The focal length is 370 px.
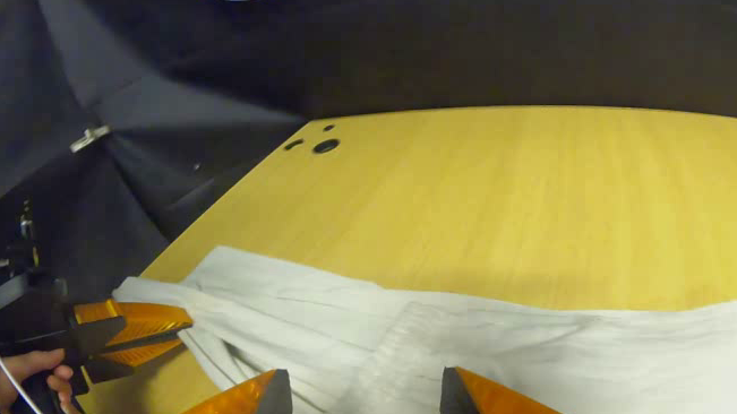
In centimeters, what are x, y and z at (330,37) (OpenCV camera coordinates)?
(-6.4, -33.2, 56.4)

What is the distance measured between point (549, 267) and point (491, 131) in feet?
1.054

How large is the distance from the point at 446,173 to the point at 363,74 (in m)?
0.272

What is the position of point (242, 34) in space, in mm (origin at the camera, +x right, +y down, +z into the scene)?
(-239, -382, 601)

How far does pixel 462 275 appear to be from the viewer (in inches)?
13.58

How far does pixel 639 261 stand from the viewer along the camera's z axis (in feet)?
0.886

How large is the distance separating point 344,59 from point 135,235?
839mm

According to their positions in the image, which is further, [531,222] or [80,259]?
[80,259]

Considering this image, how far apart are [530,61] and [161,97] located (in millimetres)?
793

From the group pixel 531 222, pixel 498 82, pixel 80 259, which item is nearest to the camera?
pixel 531 222

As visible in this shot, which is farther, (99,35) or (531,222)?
(99,35)

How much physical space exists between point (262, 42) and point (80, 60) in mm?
476

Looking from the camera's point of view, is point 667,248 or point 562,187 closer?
point 667,248

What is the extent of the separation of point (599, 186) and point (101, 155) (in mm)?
1127

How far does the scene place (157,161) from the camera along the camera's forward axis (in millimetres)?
844

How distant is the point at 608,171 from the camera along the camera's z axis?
15.17 inches

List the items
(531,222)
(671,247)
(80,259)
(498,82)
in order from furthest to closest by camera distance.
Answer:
(80,259) > (498,82) > (531,222) > (671,247)

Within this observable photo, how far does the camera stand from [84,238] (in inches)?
30.85

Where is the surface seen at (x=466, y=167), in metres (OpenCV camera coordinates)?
(0.139, -0.063, 0.497)

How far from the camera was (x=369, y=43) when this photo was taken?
555 mm

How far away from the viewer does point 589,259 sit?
0.981 feet

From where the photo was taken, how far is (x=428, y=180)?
0.501 meters

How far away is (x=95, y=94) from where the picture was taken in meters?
0.673
